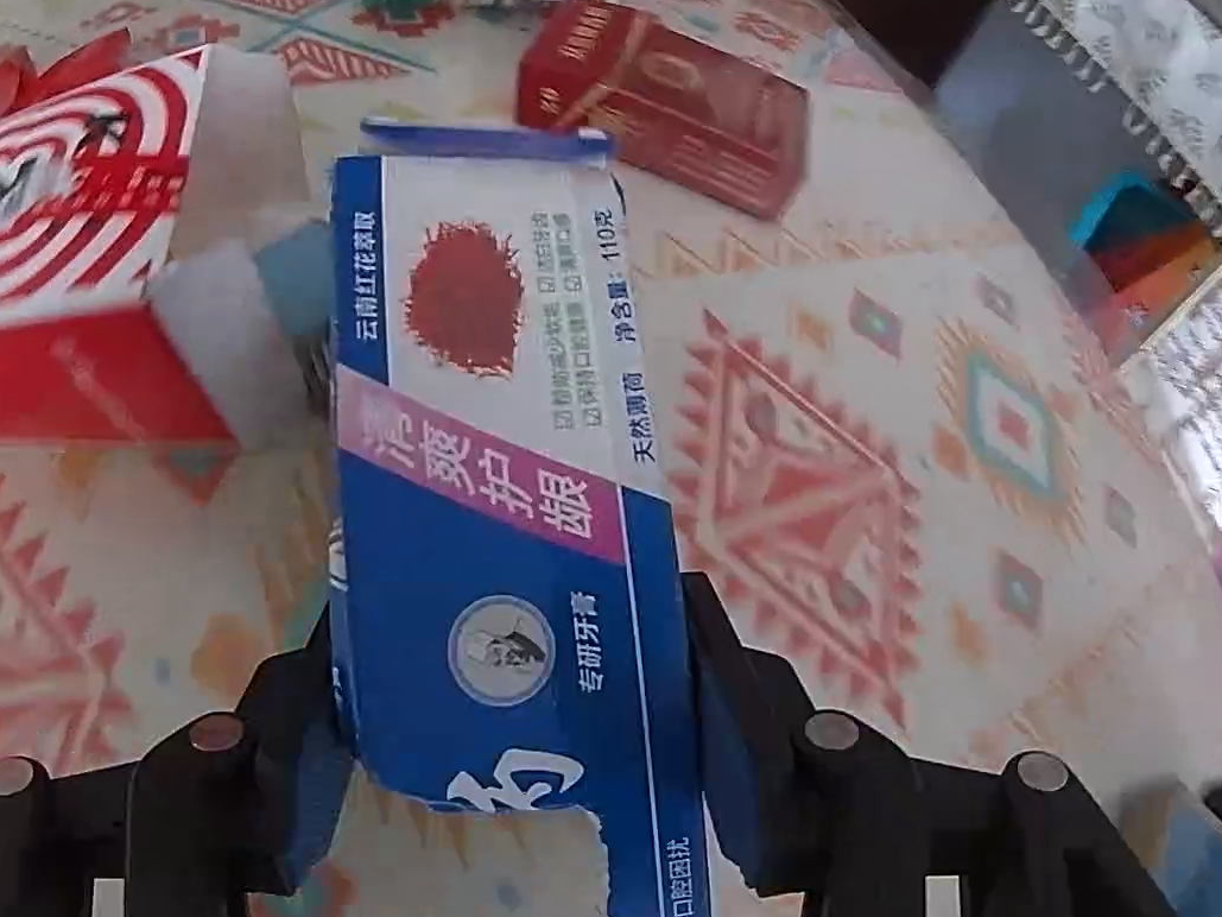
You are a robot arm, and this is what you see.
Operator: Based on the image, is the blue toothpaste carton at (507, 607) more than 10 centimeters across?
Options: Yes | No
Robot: No
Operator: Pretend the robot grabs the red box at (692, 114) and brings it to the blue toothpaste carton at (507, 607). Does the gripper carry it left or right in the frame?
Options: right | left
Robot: left
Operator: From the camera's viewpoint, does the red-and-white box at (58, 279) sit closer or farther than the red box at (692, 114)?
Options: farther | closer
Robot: closer
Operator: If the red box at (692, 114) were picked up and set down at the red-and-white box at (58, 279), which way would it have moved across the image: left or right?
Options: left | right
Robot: left
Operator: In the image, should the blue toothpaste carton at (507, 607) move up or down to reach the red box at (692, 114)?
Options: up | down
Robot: up
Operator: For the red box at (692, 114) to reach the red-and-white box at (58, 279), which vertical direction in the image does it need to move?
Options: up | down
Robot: down
